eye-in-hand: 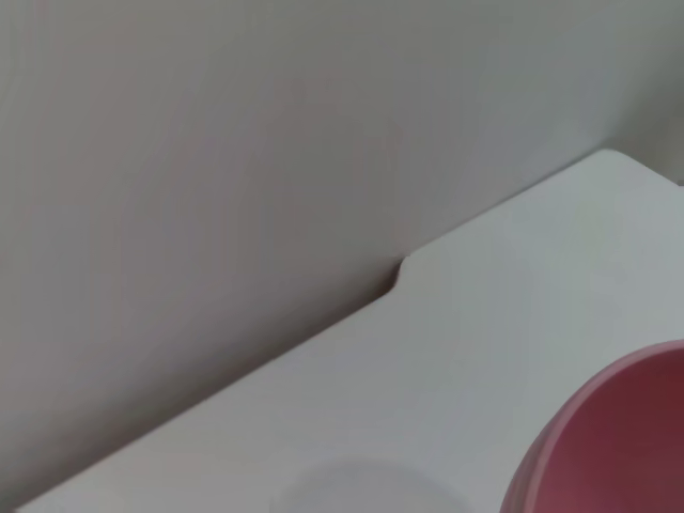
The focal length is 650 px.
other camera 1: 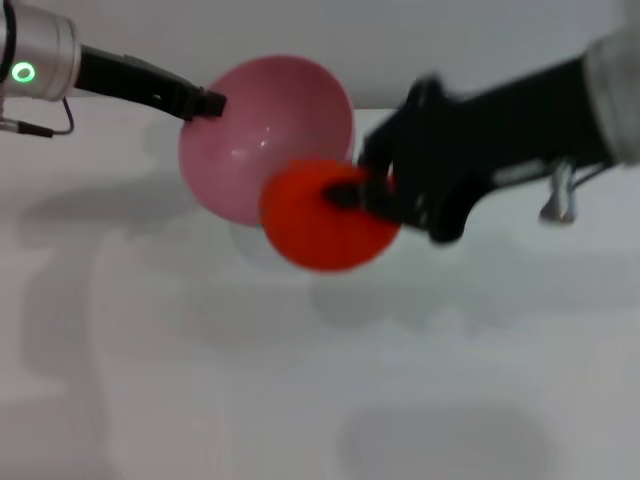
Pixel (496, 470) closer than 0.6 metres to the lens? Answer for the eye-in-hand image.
yes
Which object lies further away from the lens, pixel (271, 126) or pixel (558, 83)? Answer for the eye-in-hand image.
pixel (558, 83)
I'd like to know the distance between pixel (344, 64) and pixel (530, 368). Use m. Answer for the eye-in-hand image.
~0.262 metres
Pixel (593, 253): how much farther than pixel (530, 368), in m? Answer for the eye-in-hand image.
~0.124 metres
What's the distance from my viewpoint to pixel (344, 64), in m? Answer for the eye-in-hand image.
~0.343 metres
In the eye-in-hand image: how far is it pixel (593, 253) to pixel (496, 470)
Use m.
~0.273 metres
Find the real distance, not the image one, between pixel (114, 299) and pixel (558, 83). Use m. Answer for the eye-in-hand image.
~0.413 metres
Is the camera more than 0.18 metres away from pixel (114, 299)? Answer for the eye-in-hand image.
yes
